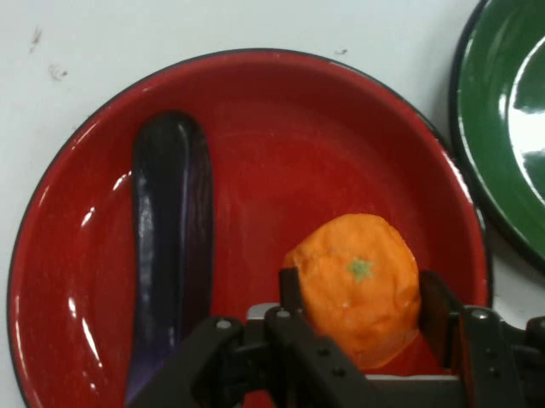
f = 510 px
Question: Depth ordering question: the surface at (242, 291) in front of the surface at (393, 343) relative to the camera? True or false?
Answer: False.

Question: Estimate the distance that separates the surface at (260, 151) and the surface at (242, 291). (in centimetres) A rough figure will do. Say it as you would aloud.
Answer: Eight centimetres.

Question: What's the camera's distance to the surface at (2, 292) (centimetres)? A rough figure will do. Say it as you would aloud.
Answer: Thirty-one centimetres.

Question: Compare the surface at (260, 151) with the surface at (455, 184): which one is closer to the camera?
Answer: The surface at (455, 184).

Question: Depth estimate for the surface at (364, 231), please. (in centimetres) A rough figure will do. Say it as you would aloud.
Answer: Eighteen centimetres.

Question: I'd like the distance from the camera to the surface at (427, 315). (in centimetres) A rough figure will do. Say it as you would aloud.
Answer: Seventeen centimetres.

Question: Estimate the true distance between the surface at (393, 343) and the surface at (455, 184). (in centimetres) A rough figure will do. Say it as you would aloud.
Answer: Ten centimetres.

